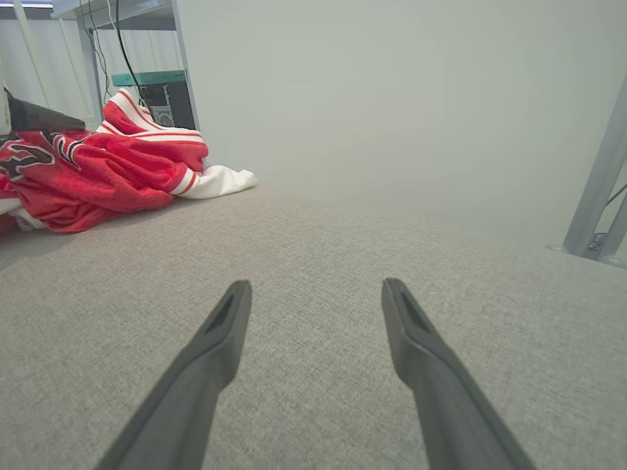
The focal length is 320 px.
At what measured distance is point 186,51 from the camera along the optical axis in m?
0.903

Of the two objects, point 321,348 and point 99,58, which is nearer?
point 321,348

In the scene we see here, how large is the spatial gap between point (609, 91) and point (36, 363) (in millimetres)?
636

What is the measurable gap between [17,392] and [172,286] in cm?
8.9

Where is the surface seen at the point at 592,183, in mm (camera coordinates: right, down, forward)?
(401, -75, 464)

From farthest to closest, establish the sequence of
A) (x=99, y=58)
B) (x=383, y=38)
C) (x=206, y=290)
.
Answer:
(x=99, y=58) > (x=383, y=38) > (x=206, y=290)

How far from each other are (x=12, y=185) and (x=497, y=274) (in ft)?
1.296

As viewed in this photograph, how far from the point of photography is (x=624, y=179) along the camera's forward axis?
1.447ft

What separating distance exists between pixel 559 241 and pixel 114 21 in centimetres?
148.4

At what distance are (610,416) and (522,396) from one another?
0.101 feet

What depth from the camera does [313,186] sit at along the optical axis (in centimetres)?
81.0

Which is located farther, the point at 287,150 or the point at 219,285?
the point at 287,150

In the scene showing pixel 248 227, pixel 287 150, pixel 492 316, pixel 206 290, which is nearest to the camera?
pixel 492 316

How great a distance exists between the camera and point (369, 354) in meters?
0.145

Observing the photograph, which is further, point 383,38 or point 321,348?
point 383,38

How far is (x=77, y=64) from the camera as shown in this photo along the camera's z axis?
2.214 m

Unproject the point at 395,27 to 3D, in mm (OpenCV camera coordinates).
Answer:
(136, -345, 560)

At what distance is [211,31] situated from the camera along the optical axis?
83.0 cm

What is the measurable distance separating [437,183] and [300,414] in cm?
56.8

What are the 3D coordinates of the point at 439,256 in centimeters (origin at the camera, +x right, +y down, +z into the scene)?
(9.1, 1.6, 23.4)

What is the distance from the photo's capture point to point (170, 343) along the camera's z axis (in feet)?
0.515

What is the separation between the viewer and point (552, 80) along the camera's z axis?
45.3 cm

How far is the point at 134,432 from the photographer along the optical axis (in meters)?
0.055
